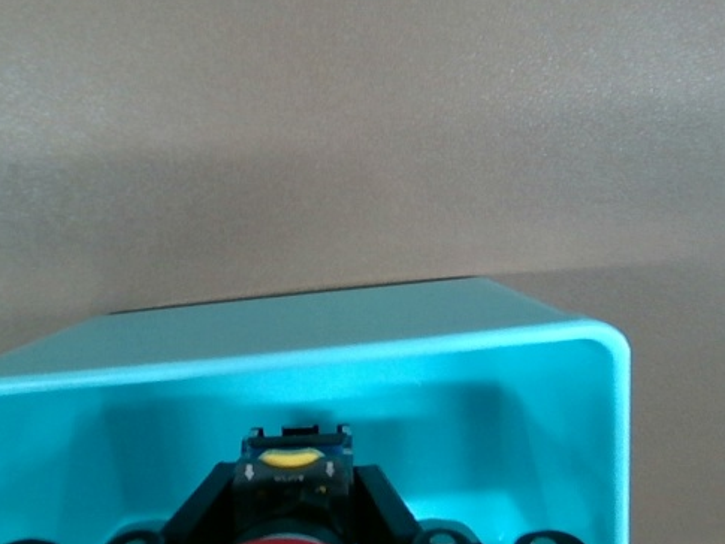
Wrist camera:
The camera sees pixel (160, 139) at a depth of 6in.
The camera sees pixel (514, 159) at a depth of 7in.
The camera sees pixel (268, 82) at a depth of 6in.
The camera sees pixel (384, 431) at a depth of 7in.
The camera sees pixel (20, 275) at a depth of 7in.
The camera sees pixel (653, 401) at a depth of 7in.
